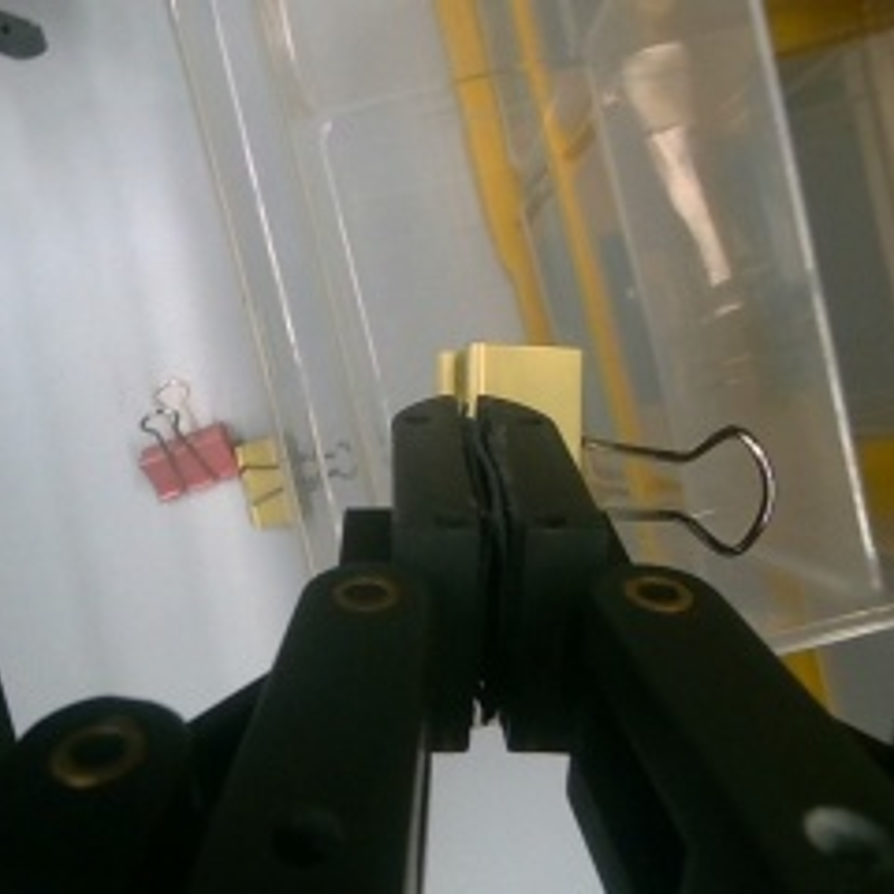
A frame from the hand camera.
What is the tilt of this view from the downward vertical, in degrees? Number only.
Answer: 5
